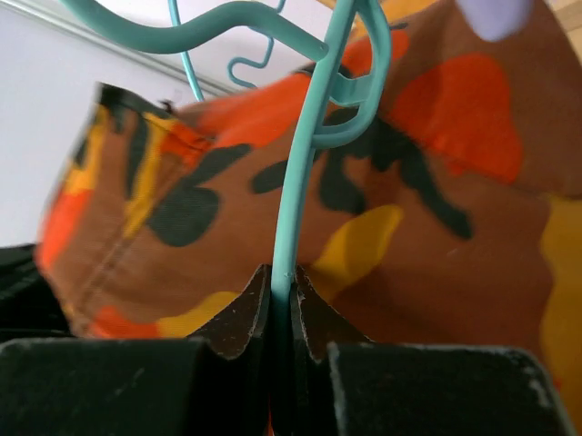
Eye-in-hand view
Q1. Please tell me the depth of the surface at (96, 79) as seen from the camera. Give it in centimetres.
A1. roughly 84.0 cm

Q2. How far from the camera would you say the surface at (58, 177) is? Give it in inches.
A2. roughly 31.0 in

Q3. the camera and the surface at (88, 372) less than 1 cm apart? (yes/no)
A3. no

